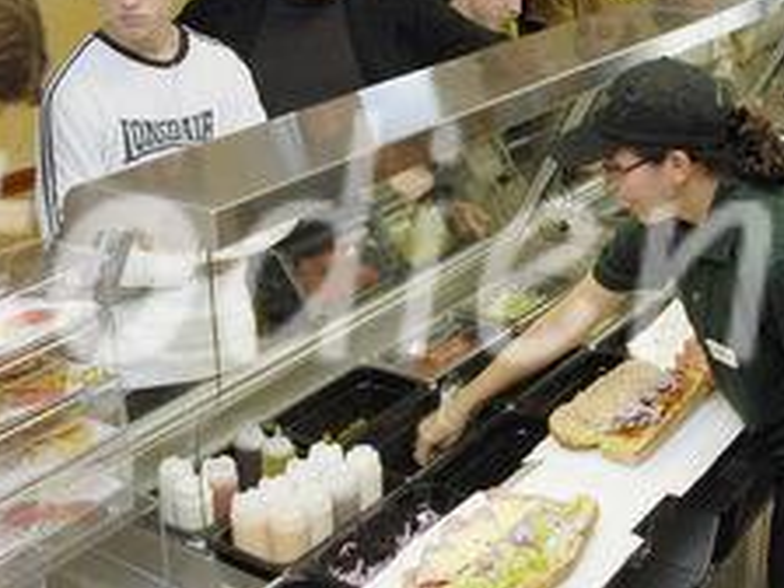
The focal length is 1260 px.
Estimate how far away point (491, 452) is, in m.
2.506
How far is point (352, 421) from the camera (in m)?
2.495
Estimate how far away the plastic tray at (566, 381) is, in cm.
277.0
